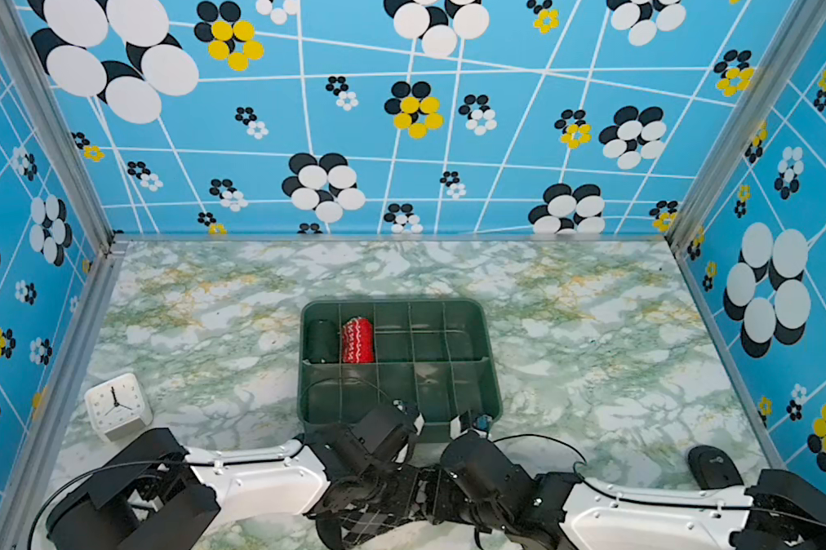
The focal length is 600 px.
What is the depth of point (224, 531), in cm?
86.3
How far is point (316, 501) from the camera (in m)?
0.63
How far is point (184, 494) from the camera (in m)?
0.47
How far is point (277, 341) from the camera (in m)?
1.07
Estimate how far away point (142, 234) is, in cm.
126.6
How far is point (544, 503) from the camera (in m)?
0.64
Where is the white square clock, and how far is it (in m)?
(118, 408), 0.953 m
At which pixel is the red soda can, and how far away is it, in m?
(357, 338), 1.000 m
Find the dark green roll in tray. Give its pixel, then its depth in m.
(322, 331), 1.022 m
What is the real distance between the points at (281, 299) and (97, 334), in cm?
33.7
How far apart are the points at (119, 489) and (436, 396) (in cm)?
61.8
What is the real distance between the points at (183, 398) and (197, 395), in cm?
2.3
